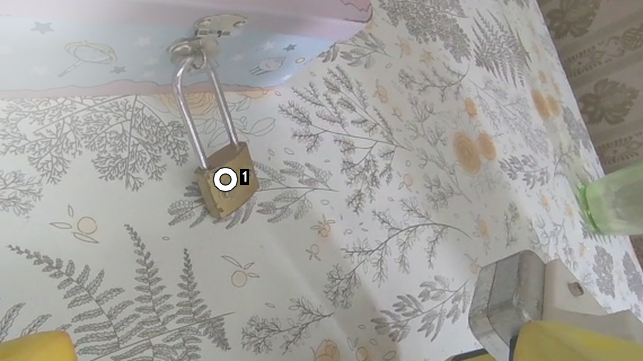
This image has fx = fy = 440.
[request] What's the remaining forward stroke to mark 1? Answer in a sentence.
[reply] The axial distance from the jaws to mark 1 is 112 mm.
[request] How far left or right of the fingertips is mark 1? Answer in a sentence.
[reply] The side-to-side move that centers the gripper on mark 1 is 30 mm left.
